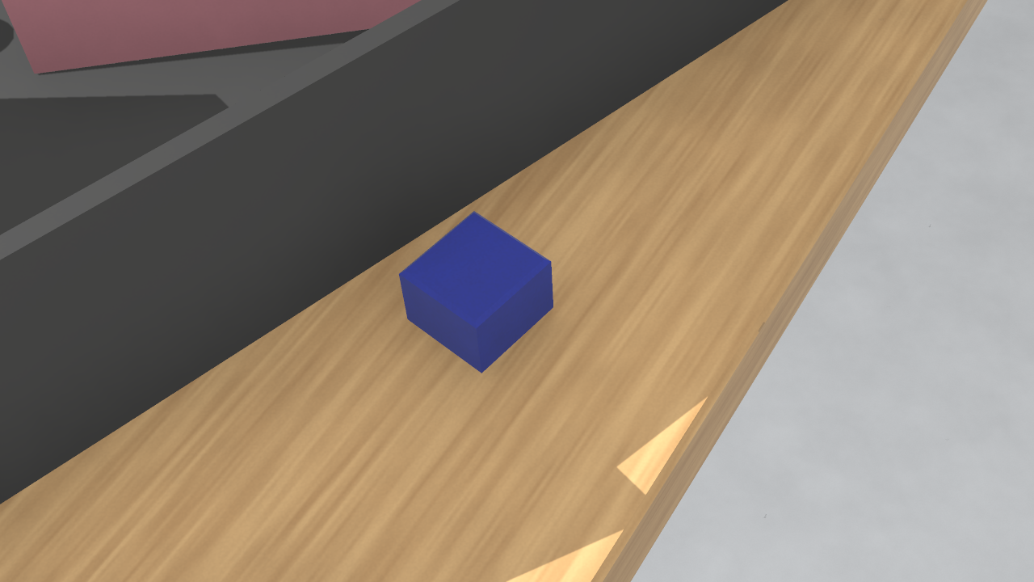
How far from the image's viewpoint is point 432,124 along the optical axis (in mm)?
366

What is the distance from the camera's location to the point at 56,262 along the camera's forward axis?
0.306m

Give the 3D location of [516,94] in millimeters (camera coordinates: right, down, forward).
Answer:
(0, -57, 383)

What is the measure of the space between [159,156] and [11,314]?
0.050 metres

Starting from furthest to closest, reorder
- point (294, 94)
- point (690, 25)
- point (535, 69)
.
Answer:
point (690, 25), point (535, 69), point (294, 94)

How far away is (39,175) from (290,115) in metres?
0.126

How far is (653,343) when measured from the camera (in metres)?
0.364

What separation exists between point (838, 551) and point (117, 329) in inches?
29.98

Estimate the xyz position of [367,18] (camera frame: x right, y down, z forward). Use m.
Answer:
(-0.050, -0.091, 0.444)

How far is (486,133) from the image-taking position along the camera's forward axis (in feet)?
1.263

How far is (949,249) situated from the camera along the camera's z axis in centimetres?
116.4

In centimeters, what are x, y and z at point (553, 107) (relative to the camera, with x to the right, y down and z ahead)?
(1.1, -5.5, 39.9)

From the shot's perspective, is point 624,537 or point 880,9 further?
point 880,9

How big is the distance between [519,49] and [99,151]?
142 mm

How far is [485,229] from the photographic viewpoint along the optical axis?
363mm

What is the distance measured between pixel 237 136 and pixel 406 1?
137 mm

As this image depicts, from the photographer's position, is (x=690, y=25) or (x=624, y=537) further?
(x=690, y=25)

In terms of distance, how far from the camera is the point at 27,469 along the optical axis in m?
0.342

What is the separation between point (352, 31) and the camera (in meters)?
0.448

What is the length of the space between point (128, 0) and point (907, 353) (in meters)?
0.820

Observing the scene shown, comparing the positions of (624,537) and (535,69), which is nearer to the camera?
(624,537)

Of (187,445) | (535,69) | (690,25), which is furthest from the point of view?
(690,25)

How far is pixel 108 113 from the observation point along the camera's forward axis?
42.9 cm
